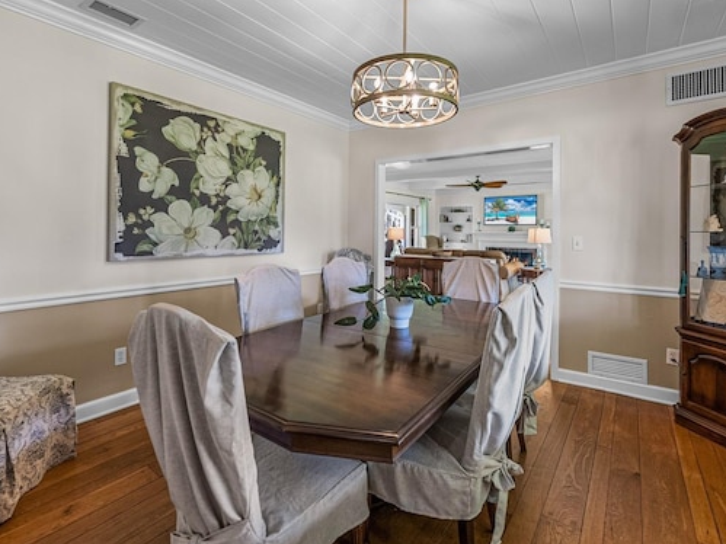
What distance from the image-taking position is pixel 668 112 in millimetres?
2717

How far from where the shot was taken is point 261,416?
118 centimetres

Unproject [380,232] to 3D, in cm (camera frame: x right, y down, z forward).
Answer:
(19, -46, 434)

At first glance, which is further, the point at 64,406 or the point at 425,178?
the point at 425,178

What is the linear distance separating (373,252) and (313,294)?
0.81m

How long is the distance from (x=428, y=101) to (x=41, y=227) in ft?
7.80

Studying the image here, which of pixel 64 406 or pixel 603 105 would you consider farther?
pixel 603 105

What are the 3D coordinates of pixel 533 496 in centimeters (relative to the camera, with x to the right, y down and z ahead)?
(78, 102, 188)

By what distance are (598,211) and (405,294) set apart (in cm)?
199

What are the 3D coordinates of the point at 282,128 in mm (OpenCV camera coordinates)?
(-761, -1375, 3633)

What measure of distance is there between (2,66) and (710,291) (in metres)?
4.32

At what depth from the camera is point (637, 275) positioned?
9.52 ft

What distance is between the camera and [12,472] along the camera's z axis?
171 centimetres

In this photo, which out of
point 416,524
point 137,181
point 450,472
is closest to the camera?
point 450,472

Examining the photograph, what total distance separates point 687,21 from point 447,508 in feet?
9.76

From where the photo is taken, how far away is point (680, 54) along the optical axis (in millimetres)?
2600

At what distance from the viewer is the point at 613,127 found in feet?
9.56

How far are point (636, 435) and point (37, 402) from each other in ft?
10.6

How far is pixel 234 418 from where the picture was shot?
94 cm

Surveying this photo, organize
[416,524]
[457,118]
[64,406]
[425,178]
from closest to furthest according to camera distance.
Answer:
1. [416,524]
2. [64,406]
3. [457,118]
4. [425,178]

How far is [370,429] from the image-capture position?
1078 mm

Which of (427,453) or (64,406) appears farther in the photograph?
(64,406)

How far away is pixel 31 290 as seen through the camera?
2260 mm
